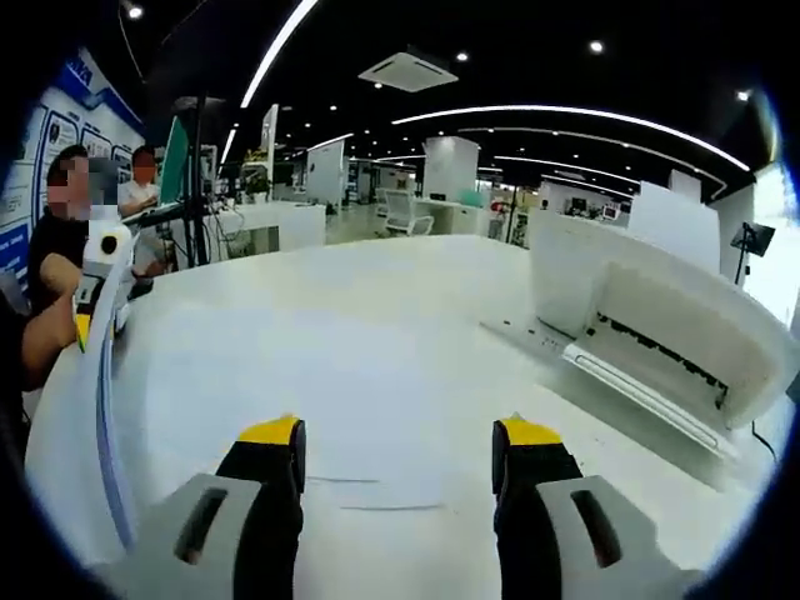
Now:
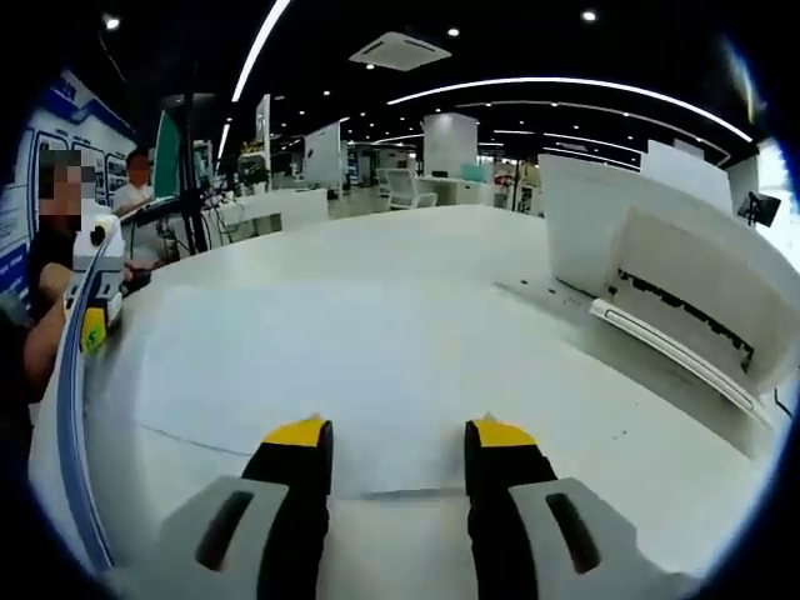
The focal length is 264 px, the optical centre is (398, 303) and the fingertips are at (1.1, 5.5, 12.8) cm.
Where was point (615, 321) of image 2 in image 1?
[585, 367]
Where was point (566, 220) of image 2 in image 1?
[550, 269]
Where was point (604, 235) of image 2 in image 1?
[584, 285]
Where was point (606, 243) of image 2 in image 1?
[586, 291]
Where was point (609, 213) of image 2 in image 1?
[589, 266]
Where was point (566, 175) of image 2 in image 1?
[554, 228]
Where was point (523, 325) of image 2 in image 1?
[500, 365]
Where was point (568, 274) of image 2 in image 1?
[549, 315]
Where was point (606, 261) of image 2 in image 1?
[586, 307]
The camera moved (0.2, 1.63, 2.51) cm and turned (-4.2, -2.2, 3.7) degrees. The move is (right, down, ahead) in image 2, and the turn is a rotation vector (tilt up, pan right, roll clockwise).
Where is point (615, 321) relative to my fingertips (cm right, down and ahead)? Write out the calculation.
Same point in image 1: (585, 367)
Lens distortion: too large to triangulate
Depth ≈ 15.1 cm
Right of the camera ≈ 16.6 cm
Down from the camera ≈ 1.4 cm
From the fingertips = (right, down, depth) - fingertips = (16.6, 1.4, 15.1) - (1.1, 5.5, 12.8) = (15.5, -4.1, 2.3) cm
If I closed now, would that point be between the fingertips? no
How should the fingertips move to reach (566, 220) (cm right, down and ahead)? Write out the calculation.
Same point in image 1: (550, 269)
Lens distortion: too large to triangulate
Depth ≈ 21.9 cm
Right of the camera ≈ 17.1 cm
Down from the camera ≈ -8.5 cm
From the fingertips = (right, down, depth) - fingertips = (17.1, -8.5, 21.9) - (1.1, 5.5, 12.8) = (16.0, -14.0, 9.1) cm
If I closed now, would that point be between the fingertips? no
